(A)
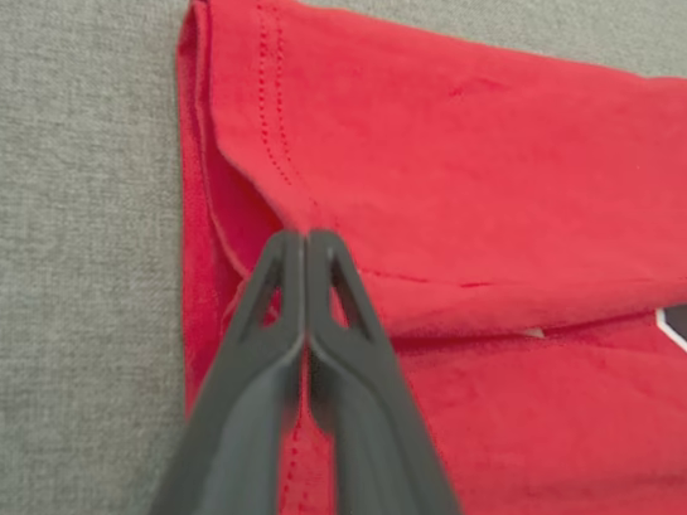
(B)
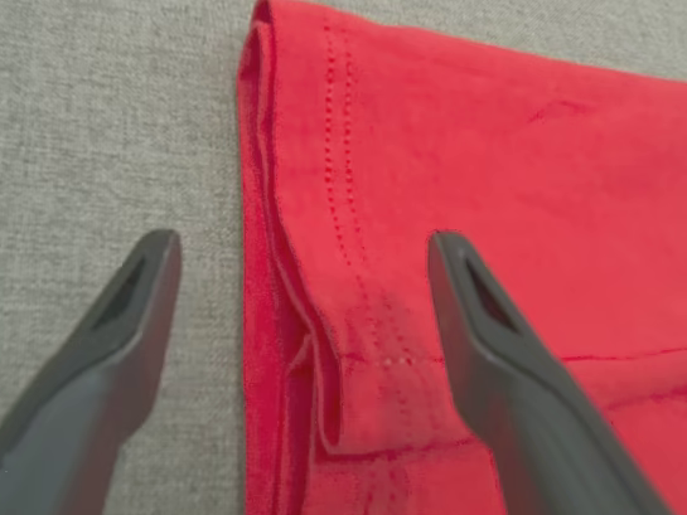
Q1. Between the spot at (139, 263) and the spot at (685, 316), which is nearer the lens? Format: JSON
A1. {"answer": "spot at (139, 263)"}

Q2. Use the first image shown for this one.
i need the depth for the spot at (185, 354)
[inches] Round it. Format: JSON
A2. {"answer_in": 5}

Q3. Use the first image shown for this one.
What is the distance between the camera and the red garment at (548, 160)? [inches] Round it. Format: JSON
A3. {"answer_in": 7}

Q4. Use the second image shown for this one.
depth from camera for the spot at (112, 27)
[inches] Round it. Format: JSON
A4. {"answer_in": 5}

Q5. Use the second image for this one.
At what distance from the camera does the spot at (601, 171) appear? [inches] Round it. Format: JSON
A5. {"answer_in": 7}

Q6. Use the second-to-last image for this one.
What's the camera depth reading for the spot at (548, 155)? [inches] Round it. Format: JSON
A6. {"answer_in": 7}

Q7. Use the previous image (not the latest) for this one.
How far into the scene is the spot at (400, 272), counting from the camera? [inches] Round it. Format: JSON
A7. {"answer_in": 5}

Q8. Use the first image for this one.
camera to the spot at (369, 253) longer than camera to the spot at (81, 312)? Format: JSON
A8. {"answer": true}

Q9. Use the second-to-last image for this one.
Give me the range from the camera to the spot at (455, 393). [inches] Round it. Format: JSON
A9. {"answer_in": 6}

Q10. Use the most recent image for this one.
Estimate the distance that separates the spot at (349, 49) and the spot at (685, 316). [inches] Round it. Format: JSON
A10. {"answer_in": 4}

